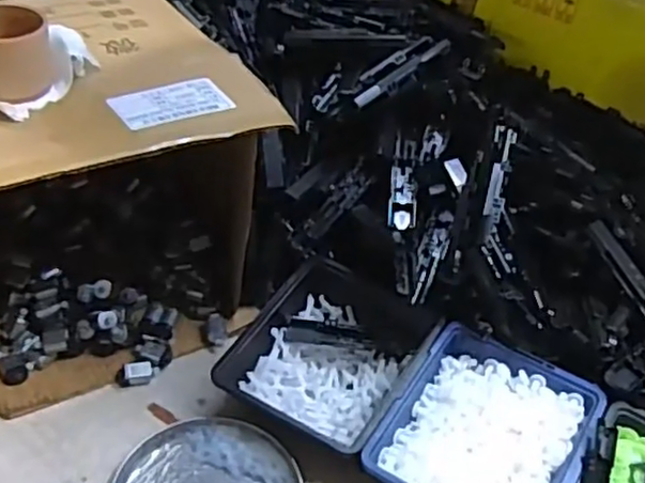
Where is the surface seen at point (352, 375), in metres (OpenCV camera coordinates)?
(0.028, 0.124, 0.646)

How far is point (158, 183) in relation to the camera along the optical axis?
0.811m

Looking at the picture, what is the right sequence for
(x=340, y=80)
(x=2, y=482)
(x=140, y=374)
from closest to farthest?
(x=2, y=482)
(x=140, y=374)
(x=340, y=80)

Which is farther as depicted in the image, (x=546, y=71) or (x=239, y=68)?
(x=546, y=71)

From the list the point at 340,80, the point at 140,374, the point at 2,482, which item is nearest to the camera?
the point at 2,482

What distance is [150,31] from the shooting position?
65.8cm

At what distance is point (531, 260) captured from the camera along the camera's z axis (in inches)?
25.14

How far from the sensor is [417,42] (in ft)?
2.263

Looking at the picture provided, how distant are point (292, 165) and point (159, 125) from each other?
0.609ft

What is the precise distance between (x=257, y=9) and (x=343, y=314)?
1.063 ft

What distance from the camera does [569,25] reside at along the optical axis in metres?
0.719

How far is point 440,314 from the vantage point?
2.077 ft

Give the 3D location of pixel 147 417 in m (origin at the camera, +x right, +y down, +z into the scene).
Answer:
(-0.154, 0.155, 0.615)

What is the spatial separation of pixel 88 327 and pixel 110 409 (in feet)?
0.277

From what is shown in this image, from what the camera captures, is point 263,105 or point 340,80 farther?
point 340,80

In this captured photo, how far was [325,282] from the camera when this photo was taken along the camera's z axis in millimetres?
685

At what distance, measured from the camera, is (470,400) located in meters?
0.591

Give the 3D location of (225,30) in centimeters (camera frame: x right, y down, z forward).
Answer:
(-9.6, -20.8, 71.6)

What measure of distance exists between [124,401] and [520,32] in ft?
1.772

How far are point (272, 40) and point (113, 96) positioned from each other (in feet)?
0.664

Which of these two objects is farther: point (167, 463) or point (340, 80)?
point (340, 80)

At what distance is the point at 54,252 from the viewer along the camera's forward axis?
0.756 m

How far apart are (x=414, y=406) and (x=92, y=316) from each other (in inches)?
12.08
